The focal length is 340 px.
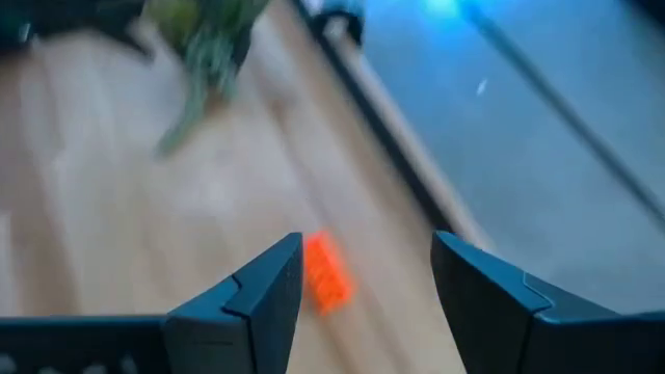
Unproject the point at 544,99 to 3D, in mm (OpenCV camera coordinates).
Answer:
(1009, -434, 1630)

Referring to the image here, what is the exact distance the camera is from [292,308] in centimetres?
9.0

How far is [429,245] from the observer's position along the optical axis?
346mm

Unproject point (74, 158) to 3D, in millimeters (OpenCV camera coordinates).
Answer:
(-273, -31, 345)

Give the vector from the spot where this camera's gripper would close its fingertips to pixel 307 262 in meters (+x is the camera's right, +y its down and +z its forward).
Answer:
(-0.039, 0.049, 0.200)

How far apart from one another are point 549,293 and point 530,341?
1.2 centimetres

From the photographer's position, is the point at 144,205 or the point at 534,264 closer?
the point at 144,205

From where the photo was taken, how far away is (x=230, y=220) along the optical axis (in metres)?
0.334

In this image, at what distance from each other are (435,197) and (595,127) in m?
1.677

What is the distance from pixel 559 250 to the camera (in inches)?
51.13

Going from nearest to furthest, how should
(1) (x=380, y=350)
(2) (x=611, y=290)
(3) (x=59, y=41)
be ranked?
(1) (x=380, y=350)
(3) (x=59, y=41)
(2) (x=611, y=290)

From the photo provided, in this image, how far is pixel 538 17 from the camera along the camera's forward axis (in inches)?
74.28

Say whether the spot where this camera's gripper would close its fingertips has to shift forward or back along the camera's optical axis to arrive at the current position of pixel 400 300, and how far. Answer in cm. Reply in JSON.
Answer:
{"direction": "forward", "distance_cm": 20.9}

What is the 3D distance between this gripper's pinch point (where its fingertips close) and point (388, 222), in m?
0.246

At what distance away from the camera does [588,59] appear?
1.777 metres

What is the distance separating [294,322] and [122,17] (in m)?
0.497

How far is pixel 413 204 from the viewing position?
36.3 cm

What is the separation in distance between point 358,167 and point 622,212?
5.118 ft

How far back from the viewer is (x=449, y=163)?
142.4cm

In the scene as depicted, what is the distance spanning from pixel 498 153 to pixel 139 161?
4.754 feet

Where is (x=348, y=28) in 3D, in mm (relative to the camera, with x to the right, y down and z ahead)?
(15, -219, 461)

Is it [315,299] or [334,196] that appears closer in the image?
[315,299]

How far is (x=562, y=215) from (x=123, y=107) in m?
1.537

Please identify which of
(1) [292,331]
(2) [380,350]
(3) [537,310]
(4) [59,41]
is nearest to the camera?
(3) [537,310]

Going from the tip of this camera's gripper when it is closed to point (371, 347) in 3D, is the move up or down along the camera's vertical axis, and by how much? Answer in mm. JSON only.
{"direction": "down", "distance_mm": 123}

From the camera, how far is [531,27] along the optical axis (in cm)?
184.3

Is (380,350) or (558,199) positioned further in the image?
(558,199)
